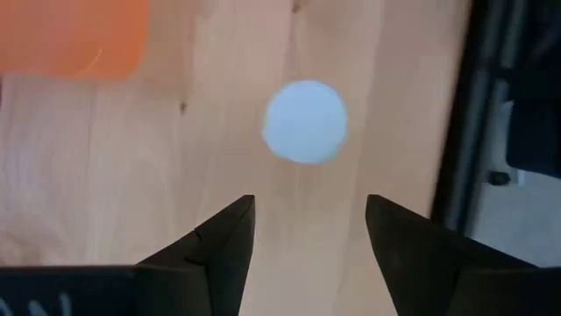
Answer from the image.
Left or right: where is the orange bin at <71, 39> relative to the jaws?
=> left
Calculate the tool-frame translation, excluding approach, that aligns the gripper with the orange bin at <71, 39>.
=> left by 11.4cm / up by 6.5cm
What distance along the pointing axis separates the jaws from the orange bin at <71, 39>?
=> roughly 5.3cm
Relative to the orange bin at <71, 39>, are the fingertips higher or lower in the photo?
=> lower
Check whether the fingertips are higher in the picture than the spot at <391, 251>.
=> yes
